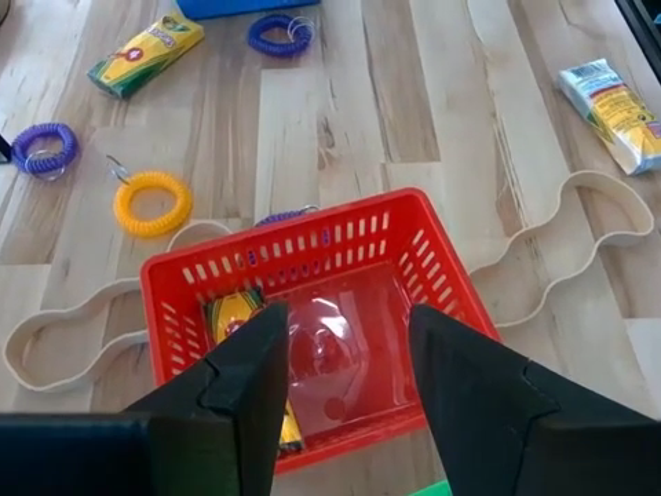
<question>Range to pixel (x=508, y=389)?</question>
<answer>6.6 cm.</answer>
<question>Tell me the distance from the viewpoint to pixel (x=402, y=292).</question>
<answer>27.1 cm.</answer>
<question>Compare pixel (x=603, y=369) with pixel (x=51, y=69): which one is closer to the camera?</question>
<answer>Pixel (x=603, y=369).</answer>
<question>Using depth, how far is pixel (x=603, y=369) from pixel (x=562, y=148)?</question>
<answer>16.0 cm.</answer>
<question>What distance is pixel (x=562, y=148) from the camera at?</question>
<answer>33.0 cm.</answer>
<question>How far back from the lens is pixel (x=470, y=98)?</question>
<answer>35.4 cm.</answer>
